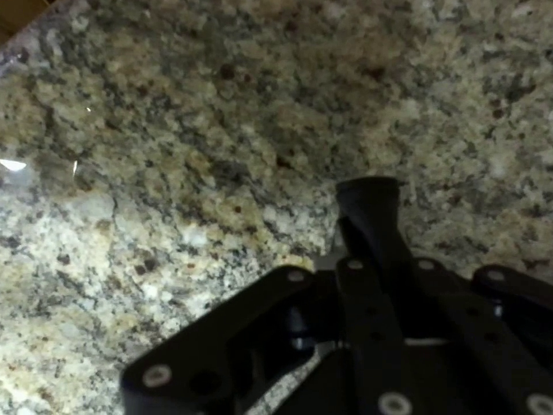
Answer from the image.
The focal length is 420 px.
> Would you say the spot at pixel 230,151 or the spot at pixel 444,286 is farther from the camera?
The spot at pixel 230,151 is the farther one.
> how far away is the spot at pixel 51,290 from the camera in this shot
Its depth is about 0.192 m.
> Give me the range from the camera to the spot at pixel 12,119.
0.184 m or so.
